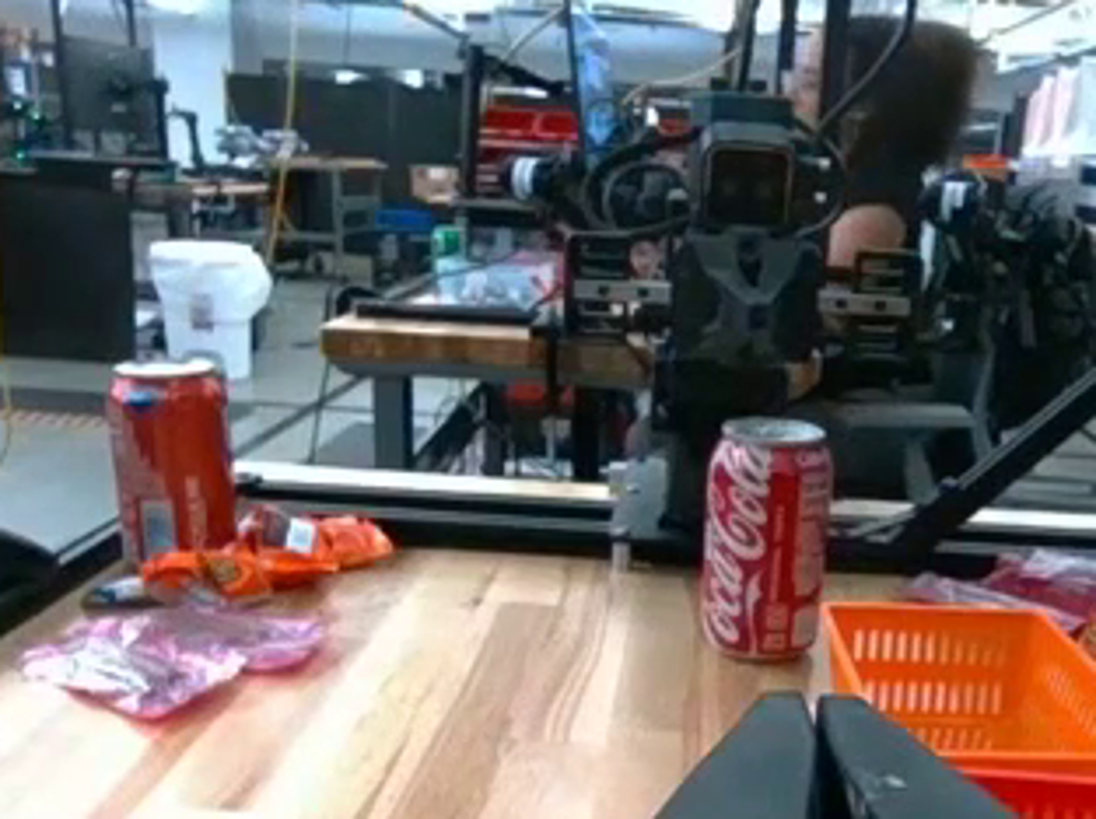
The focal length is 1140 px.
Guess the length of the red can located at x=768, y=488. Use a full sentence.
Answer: From one end to the other, the red can located at x=768, y=488 is roughly 127 millimetres.
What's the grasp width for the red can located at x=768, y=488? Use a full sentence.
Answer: The real-world width of the red can located at x=768, y=488 is close to 63 millimetres.
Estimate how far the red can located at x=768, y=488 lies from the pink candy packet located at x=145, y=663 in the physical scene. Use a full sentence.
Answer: The Euclidean distance from the pink candy packet located at x=145, y=663 to the red can located at x=768, y=488 measures 324 millimetres.
